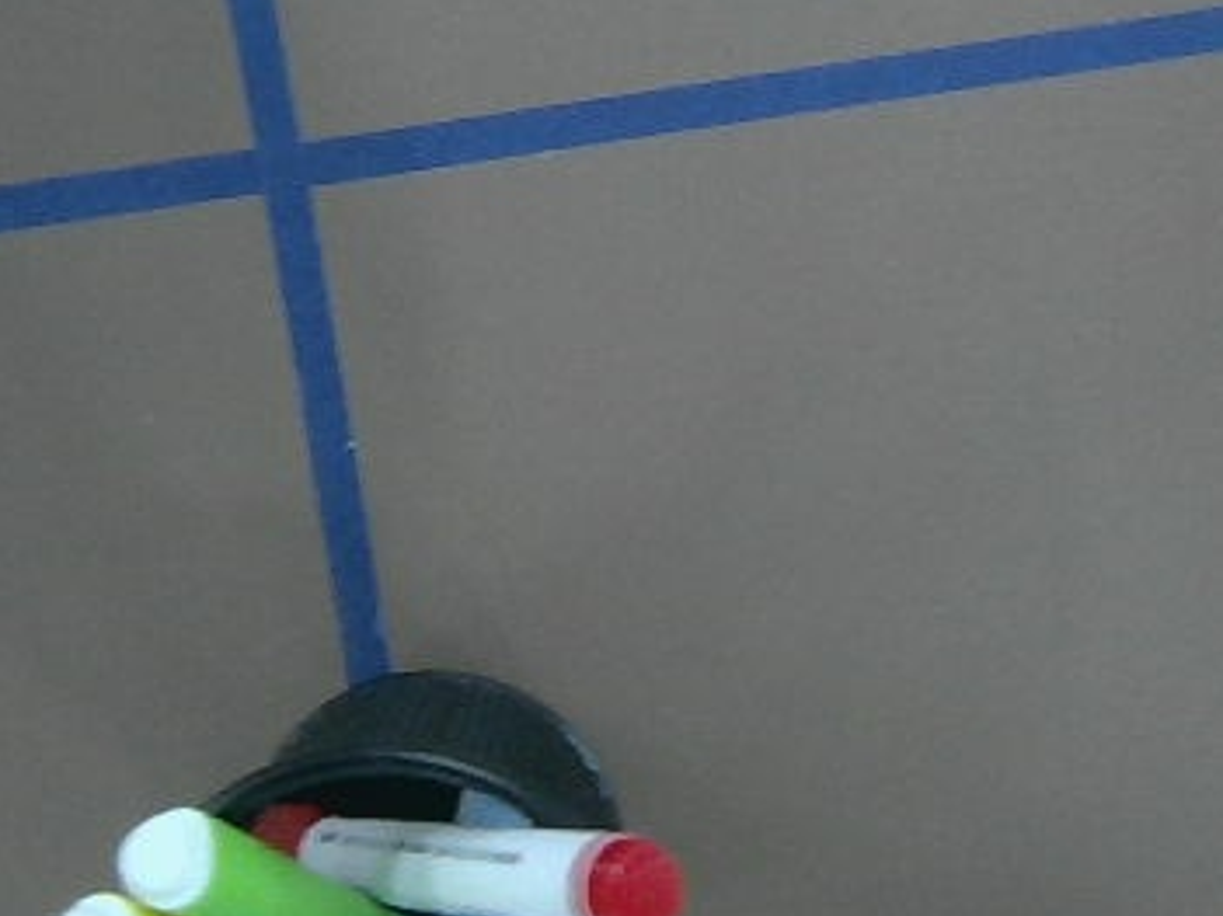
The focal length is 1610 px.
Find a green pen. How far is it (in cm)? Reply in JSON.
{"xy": [186, 865], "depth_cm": 23.9}
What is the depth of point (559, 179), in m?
0.354
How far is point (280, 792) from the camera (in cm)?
26.8
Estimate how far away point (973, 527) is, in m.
0.359
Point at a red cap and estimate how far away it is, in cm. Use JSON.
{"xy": [635, 889], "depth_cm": 22.8}
